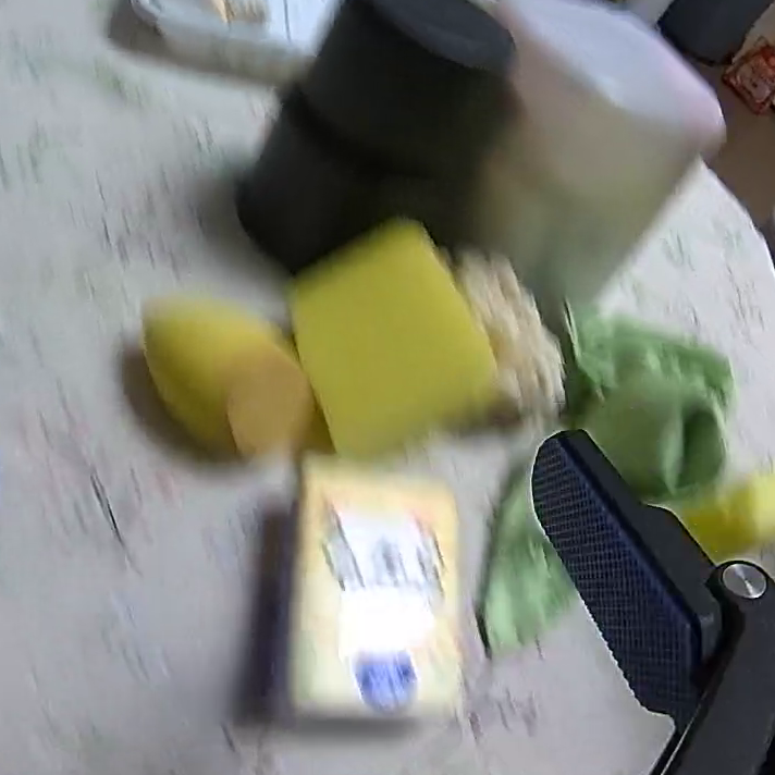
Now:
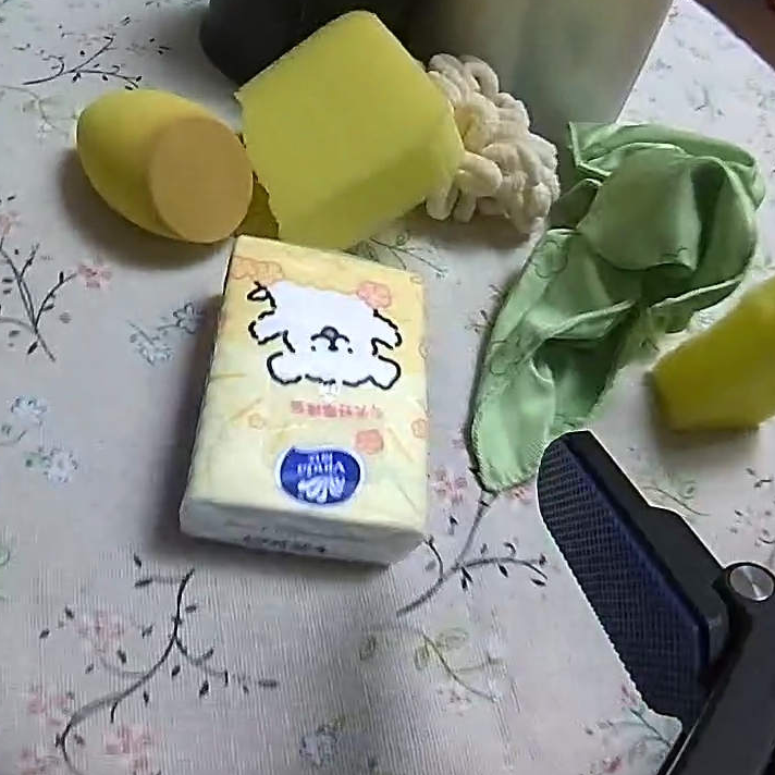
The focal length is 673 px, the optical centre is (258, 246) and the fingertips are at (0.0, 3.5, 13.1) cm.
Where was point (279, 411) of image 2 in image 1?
[352, 627]
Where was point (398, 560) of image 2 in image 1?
[427, 720]
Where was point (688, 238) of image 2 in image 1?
[673, 459]
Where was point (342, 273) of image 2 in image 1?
[392, 495]
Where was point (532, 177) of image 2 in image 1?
[542, 381]
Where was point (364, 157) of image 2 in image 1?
[412, 384]
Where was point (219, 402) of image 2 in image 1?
[305, 623]
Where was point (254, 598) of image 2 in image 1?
[318, 755]
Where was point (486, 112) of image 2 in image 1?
[509, 325]
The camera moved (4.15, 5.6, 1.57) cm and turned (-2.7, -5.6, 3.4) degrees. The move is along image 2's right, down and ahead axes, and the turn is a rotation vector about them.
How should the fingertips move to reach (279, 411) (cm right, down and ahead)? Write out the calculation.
Match in image 1: (352, 627)
Lens distortion: too large to triangulate
Depth ≈ 14.1 cm
Right of the camera = (x − centre x) × depth / focal length = (279 − 258) × 14.1 / 673 = 0.4 cm
Down from the camera = (y − centre y) × depth / focal length = (411 − 246) × 14.1 / 673 = 3.5 cm
From the fingertips = (right, down, depth) − fingertips = (0.4, 3.5, 14.1) − (0.0, 3.5, 13.1) = (0.4, 0.0, 1.0) cm
Between the fingers? maybe
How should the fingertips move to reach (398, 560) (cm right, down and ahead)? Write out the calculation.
Match in image 1: (427, 720)
Lens distortion: too large to triangulate
Depth ≈ 14.1 cm
Right of the camera ≈ 3.2 cm
Down from the camera ≈ 7.3 cm
From the fingertips = (right, down, depth) − fingertips = (3.2, 7.3, 14.1) − (0.0, 3.5, 13.1) = (3.2, 3.8, 1.0) cm
Between the fingers? no
